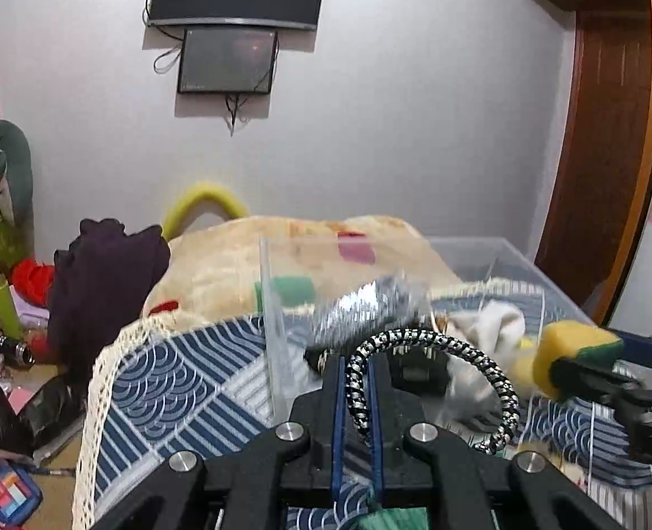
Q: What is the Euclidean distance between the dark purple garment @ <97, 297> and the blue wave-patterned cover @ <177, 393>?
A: 49 cm.
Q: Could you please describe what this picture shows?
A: A black gripper reaches towards a cluttered surface with a patterned cloth, a clear plastic bin and various household items, in a room with pale walls.
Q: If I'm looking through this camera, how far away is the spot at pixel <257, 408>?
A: 23 cm.
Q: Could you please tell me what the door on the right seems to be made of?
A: Brown wood
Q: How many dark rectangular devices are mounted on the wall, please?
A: Two
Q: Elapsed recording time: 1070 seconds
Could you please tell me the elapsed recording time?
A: 1070 seconds
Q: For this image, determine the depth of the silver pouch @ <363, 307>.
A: 22 cm.
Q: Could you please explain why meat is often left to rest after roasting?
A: Resting lets the juices settle back through the meat, so it stays moist when sliced.
